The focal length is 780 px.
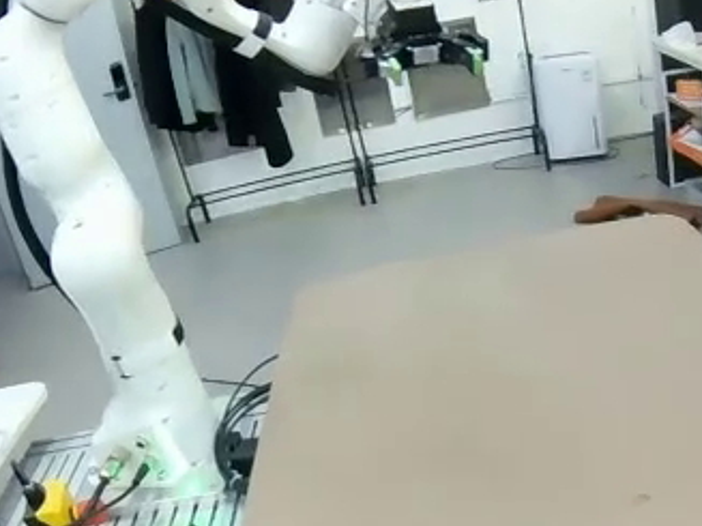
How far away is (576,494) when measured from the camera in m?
0.588

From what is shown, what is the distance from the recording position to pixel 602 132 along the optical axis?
12.973ft

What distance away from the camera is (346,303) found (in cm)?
106.0

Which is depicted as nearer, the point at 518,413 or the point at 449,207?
the point at 518,413

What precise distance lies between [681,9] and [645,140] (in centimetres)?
75.1

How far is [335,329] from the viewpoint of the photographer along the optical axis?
3.269ft

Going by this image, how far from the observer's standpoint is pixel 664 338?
29.72 inches

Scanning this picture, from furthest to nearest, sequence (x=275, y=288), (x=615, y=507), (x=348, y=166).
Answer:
(x=348, y=166)
(x=275, y=288)
(x=615, y=507)

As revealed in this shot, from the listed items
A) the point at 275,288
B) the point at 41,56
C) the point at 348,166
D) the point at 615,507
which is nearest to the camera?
the point at 615,507

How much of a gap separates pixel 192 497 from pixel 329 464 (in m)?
0.323

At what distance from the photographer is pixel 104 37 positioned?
155.56 inches

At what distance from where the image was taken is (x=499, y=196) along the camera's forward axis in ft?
11.882

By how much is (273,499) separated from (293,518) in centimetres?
4.3

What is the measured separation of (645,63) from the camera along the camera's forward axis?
3.963 meters

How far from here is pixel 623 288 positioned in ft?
2.871

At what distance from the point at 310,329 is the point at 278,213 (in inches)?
129.49

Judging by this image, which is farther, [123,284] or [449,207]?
[449,207]

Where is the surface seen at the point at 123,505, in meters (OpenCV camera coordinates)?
(-0.308, 0.310, 0.973)

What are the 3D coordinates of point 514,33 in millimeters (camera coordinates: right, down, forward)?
(837, -1248, 4018)

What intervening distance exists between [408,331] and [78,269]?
404 millimetres

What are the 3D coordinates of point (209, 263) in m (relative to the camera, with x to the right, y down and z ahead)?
(-0.707, -0.010, 3.860)

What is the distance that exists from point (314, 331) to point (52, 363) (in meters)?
2.252

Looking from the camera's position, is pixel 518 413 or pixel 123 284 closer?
pixel 518 413
